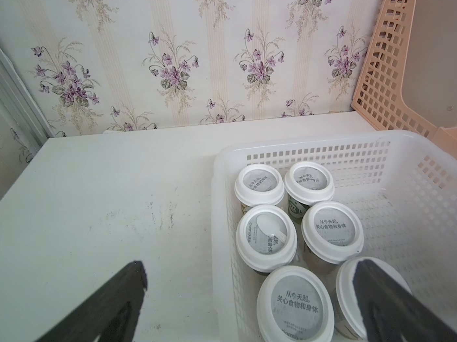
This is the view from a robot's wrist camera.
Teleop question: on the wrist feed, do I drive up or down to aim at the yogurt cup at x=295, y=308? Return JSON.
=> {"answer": "down"}
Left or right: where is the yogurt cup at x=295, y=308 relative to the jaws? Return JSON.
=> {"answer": "right"}
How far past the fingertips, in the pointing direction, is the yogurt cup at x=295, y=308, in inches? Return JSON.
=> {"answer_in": 2.2}
